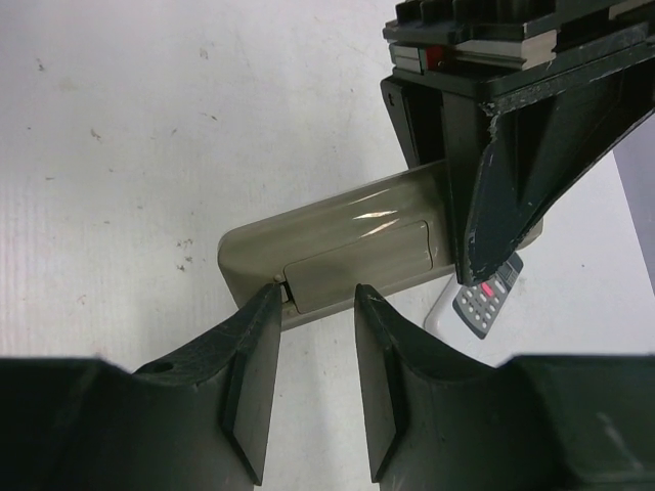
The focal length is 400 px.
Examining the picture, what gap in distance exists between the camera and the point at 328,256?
0.14 meters

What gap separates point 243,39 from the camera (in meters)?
0.32

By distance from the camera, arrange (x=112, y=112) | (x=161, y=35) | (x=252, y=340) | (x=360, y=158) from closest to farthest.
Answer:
(x=252, y=340) < (x=112, y=112) < (x=161, y=35) < (x=360, y=158)

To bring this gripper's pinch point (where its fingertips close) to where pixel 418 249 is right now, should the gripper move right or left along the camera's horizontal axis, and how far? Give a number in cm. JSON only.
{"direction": "right", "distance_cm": 3.8}

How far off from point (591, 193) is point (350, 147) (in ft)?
1.16

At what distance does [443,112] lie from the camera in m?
0.12

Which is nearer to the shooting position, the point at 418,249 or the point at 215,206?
the point at 418,249

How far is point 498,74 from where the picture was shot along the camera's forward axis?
0.10 m

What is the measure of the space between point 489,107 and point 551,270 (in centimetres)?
38.9

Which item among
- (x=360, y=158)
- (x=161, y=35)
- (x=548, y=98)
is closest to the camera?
(x=548, y=98)

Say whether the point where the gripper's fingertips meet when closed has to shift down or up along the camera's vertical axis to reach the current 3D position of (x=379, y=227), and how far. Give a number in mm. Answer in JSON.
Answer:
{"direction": "up", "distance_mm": 25}

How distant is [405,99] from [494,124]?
51mm

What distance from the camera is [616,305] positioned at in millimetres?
471

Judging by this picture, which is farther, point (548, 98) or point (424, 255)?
point (424, 255)

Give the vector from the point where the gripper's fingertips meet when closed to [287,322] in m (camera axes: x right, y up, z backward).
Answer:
(-0.012, -0.011, -0.004)

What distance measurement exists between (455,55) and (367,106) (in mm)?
259

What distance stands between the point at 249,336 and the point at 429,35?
0.10m

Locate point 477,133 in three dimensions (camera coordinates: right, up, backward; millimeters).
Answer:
(42, 30, -110)

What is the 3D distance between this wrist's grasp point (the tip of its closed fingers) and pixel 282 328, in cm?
1.9

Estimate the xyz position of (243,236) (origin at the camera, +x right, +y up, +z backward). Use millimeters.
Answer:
(-29, 3, -144)

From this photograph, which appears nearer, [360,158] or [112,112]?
[112,112]

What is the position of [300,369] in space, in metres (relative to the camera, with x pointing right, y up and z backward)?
(-0.017, -0.086, -0.277)

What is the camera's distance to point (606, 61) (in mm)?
106

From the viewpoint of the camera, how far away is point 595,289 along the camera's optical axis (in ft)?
1.51

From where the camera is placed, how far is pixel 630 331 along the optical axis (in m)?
0.47

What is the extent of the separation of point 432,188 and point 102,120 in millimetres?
222

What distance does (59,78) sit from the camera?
25.2 cm
